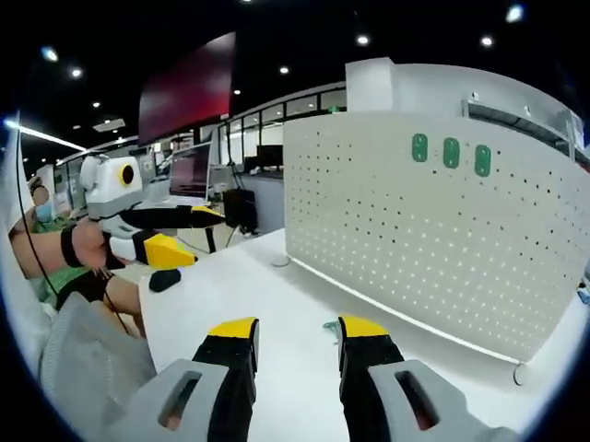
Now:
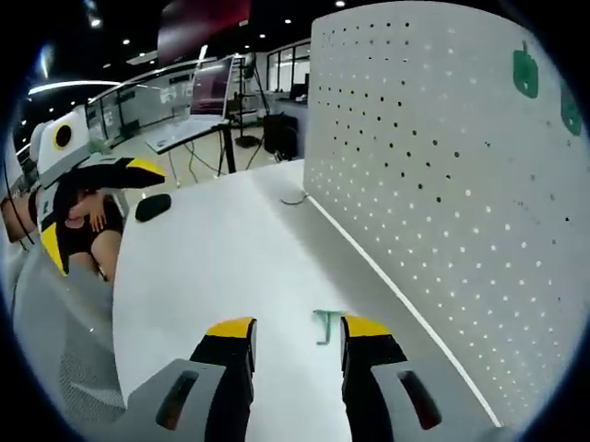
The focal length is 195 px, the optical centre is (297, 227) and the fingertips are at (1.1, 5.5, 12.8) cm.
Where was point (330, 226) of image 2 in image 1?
[314, 275]
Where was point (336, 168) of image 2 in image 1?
[313, 234]
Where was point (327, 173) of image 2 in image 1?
[305, 238]
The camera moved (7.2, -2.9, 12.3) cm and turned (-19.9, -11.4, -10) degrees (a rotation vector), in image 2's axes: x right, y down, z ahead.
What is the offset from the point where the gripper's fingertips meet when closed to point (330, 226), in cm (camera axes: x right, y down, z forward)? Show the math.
In image 1: (314, 275)
Lens distortion: small
Without the rotation = (314, 275) rotated by (19.9, 11.4, 10) degrees = (351, 213)
Parallax in x = 351 - 330 = 21 px
Pixels from centre = 351 - 297 = 54 px
Depth = (focal length * move right - pixels from centre * move ahead) / parallax = (195 * 7.2 - 54 * 12.3) / 21 = (1404 - 664.2) / 21 = 739.8 / 21 = 35.2 cm
Right of the camera = (x - centre x) * depth / focal length = (330 - 297) * 35.2 / 195 = 6.0 cm
Down from the camera = (y - centre y) * depth / focal length = (226 - 227) * 35.2 / 195 = -0.2 cm
Offset = (right, down, depth) - fingertips = (6.0, -0.2, 35.2) - (1.1, 5.5, 12.8) = (4.9, -5.7, 22.4) cm
Between the fingers? no
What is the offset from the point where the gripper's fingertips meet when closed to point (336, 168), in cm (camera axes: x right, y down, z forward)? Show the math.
In image 1: (313, 234)
Lens distortion: too large to triangulate
Estimated depth ≈ 29.6 cm
Right of the camera ≈ 6.2 cm
Down from the camera ≈ -9.5 cm
Offset = (right, down, depth) - fingertips = (6.2, -9.5, 29.6) - (1.1, 5.5, 12.8) = (5.1, -15.0, 16.8) cm
Between the fingers? no
